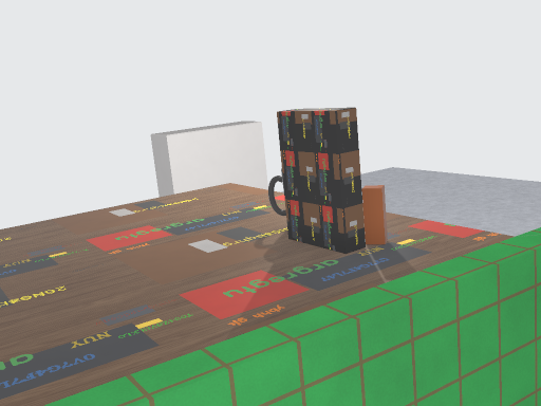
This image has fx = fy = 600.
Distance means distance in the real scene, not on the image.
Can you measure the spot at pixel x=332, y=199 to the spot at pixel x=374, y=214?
6.9 centimeters

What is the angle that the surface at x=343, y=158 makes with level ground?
89 degrees

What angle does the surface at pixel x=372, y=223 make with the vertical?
0 degrees

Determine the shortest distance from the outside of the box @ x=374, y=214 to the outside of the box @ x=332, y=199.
1.0 centimeters

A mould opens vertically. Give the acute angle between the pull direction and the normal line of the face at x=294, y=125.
90 degrees

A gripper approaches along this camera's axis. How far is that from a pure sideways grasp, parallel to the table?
12 degrees

